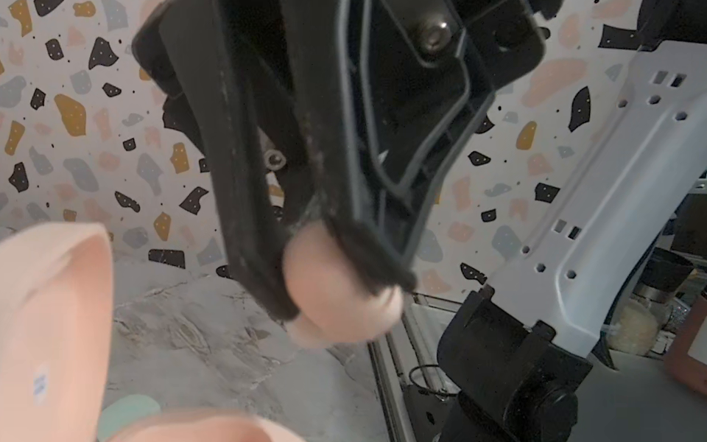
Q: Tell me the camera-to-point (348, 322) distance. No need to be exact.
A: That's 8 cm.
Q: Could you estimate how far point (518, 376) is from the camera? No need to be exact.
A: Roughly 39 cm.
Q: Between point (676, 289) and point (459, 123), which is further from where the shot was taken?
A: I think point (676, 289).
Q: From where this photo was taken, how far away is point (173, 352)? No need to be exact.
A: Roughly 48 cm from the viewpoint.
